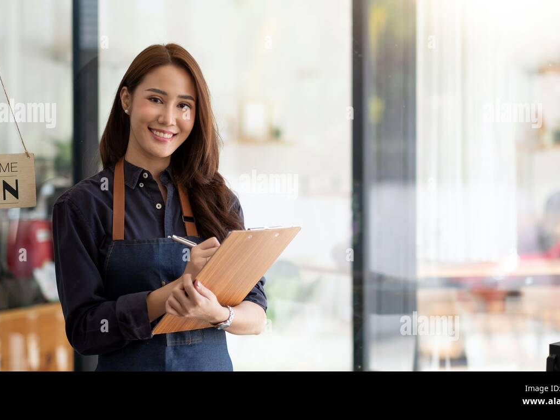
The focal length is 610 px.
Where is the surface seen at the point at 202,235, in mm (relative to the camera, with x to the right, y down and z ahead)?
(-194, 65, 1523)

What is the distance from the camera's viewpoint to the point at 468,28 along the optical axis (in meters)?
2.87

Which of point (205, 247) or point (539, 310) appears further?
point (539, 310)

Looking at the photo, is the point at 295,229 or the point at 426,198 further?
the point at 426,198

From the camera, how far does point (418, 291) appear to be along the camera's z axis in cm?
285

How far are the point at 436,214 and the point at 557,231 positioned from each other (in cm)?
59

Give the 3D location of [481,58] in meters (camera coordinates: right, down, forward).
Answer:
(0.95, -0.71, 2.89)

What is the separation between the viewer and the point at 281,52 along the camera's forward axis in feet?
9.07

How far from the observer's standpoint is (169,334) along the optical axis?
4.68 ft

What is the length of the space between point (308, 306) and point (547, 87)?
152cm

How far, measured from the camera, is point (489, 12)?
9.41 feet

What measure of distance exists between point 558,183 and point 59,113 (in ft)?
7.65

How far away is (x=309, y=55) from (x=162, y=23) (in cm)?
68

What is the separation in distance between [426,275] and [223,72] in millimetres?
1318

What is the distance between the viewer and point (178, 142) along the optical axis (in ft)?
4.85

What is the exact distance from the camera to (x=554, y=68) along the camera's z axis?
2895 millimetres

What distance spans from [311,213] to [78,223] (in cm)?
153

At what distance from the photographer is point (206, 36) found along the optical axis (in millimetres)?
2735

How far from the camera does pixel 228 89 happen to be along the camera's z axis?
2.75m

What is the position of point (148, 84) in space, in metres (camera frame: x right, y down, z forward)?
(-0.32, -0.30, 1.46)

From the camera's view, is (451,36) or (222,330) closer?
(222,330)
